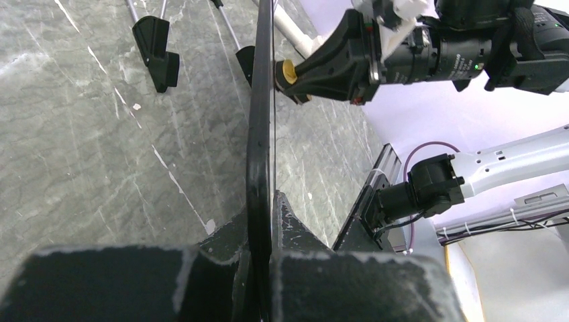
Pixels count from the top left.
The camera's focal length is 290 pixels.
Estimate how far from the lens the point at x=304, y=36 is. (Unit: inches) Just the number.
22.2
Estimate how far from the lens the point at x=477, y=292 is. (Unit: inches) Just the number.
34.0
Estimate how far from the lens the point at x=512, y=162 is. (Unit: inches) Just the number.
16.9
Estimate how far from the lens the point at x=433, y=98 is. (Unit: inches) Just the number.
28.2
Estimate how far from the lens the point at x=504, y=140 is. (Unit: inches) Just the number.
27.0
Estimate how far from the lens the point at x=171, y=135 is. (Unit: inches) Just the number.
10.7
